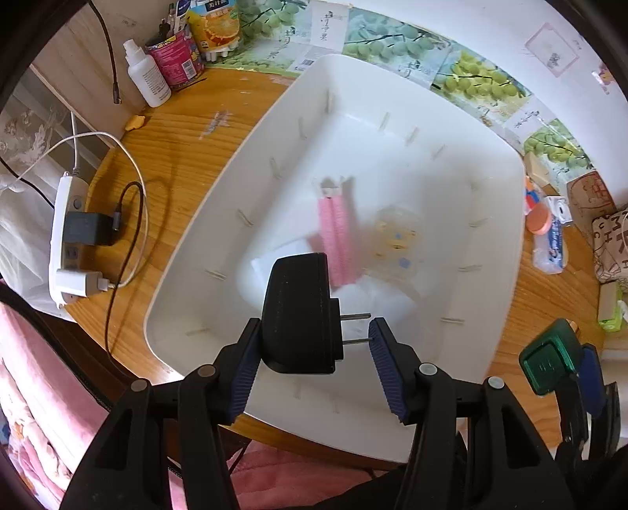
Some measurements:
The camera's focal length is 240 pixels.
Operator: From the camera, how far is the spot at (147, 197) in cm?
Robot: 23.7
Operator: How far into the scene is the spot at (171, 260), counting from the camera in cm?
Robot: 14.0
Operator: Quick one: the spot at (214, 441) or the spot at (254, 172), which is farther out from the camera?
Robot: spot at (254, 172)
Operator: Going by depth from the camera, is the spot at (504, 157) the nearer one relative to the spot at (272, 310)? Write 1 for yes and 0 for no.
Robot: 0
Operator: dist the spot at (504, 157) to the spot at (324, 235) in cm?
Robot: 22.2
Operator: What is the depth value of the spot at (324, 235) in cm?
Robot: 21.6
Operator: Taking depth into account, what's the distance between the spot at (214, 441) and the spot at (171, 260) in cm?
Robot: 12.5
